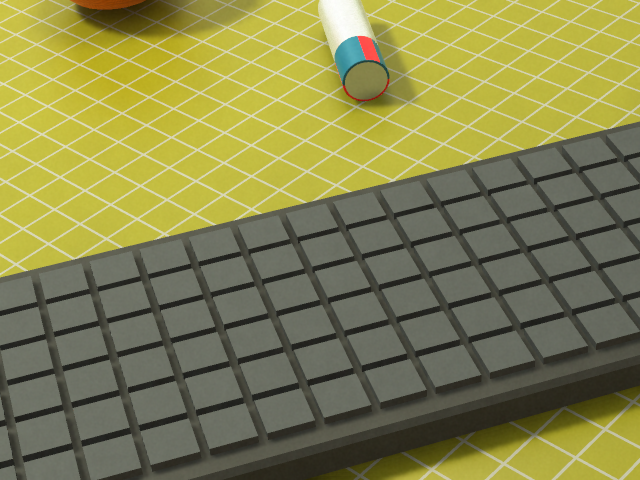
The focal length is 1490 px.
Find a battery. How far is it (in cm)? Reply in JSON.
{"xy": [354, 49], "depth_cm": 65.2}
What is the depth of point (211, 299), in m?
0.53
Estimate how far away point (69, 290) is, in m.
0.54
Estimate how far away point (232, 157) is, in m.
0.63
